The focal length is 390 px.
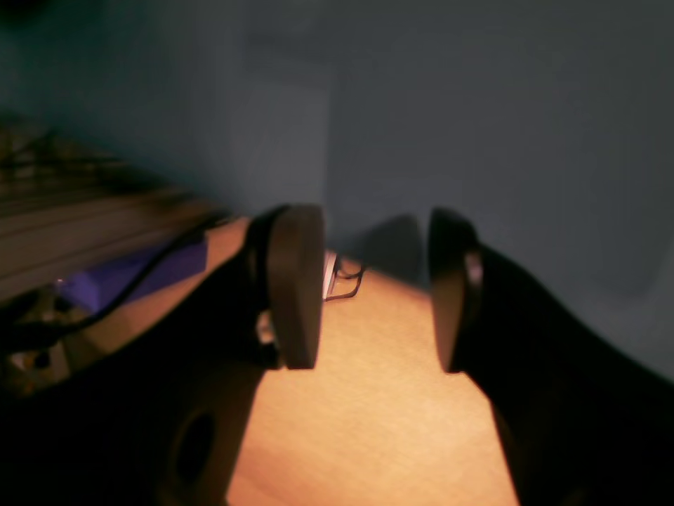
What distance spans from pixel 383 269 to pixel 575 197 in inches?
2.71

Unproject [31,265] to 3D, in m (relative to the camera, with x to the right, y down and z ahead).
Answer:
(-0.195, 0.008, 0.265)

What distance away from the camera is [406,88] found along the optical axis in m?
0.13

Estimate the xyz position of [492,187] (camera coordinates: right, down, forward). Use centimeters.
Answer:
(5.1, -2.1, 12.2)

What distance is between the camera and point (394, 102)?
0.13 m

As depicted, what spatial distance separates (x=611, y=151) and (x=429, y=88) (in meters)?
0.06

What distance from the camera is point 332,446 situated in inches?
40.91

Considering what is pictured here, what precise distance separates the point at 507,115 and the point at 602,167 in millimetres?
32

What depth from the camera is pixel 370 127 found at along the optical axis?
13.4cm

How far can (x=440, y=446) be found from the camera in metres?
0.91

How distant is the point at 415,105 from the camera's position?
12.6 centimetres

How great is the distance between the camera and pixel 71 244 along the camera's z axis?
0.28m

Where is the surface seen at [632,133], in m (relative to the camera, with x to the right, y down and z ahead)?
(0.085, -0.035, 0.103)

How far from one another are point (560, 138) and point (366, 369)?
89.2 centimetres

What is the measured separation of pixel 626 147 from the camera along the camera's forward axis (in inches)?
4.10

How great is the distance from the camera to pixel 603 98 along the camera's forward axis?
104 mm
